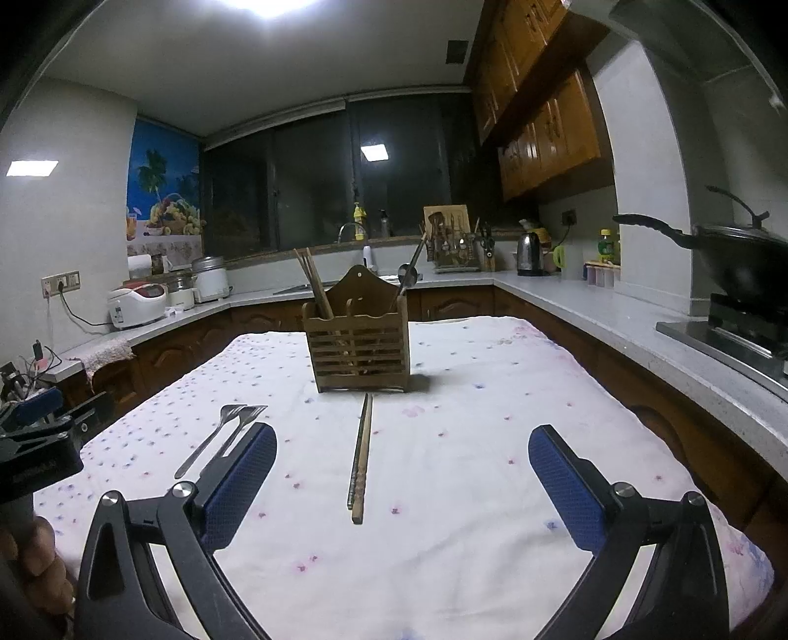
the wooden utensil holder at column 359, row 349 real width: 15.1 centimeters.
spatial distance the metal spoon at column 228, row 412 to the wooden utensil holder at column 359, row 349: 22.5 centimeters.
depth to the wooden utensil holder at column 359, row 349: 43.5 centimeters.
